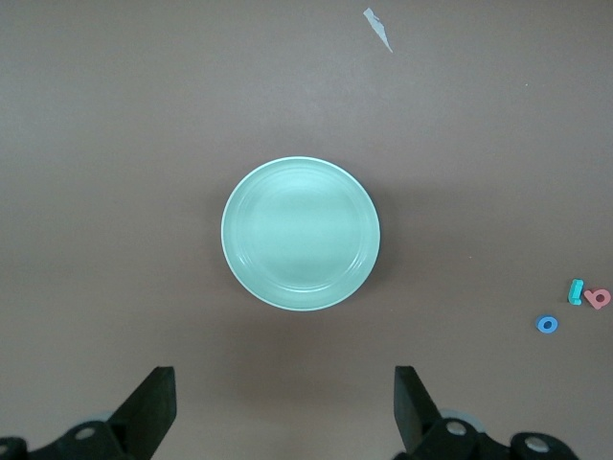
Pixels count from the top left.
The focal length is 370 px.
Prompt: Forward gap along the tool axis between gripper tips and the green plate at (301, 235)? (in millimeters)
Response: Around 321 millimeters.

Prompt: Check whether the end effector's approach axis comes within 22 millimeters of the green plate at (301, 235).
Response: No.

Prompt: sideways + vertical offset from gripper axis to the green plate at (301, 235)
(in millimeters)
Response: Left: 1 millimeter, up: 33 millimeters.

